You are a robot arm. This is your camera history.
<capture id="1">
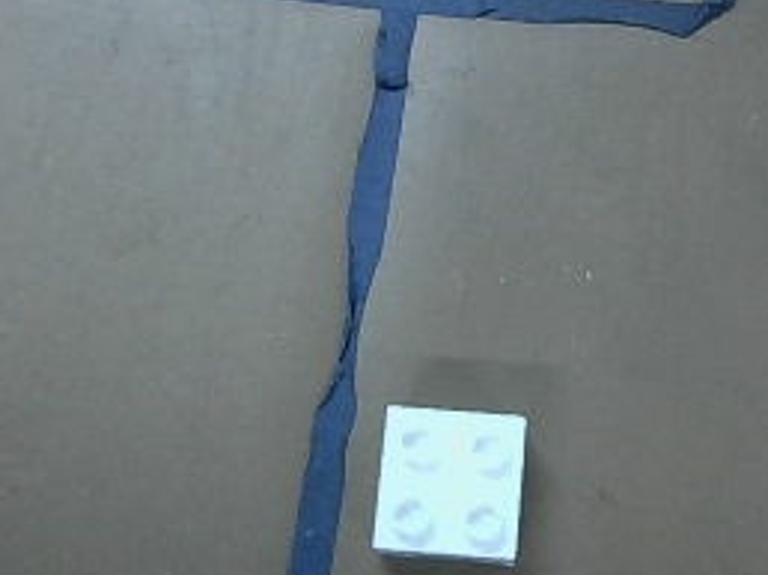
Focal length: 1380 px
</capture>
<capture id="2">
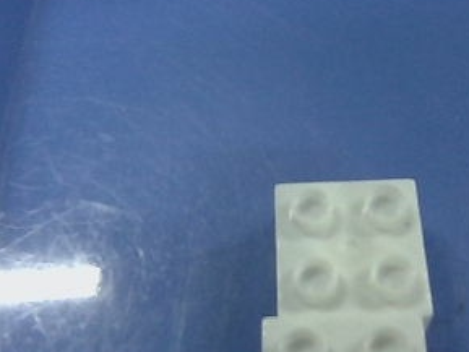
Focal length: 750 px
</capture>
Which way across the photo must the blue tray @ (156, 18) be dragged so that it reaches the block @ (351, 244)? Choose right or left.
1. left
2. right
2
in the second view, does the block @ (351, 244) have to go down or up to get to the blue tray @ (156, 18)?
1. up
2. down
1
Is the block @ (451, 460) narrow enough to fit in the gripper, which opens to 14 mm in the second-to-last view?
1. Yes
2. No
2
